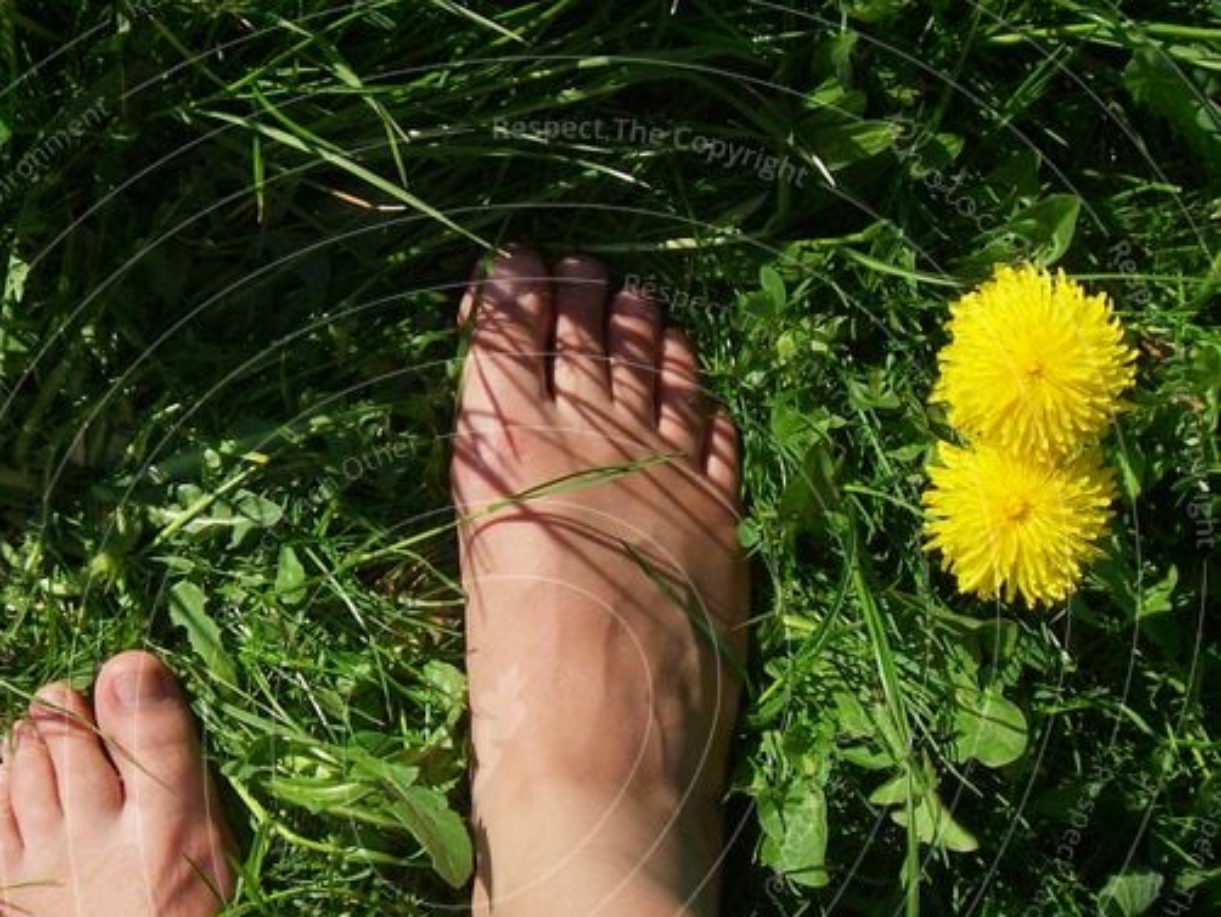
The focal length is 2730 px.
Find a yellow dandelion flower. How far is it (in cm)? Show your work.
Location: (1034, 363)
Edges: (937, 380), (1132, 349)
Size in pixels = √((1132 − 937)² + (380 − 349)²) = 197 px
Actual size ≈ 4.5 cm
Depth = focal length × actual size / size in pixels = 2730 × 4.5 / 197 = 62.4 cm
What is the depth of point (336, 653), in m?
0.690
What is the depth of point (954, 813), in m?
0.678
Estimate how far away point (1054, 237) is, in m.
0.663
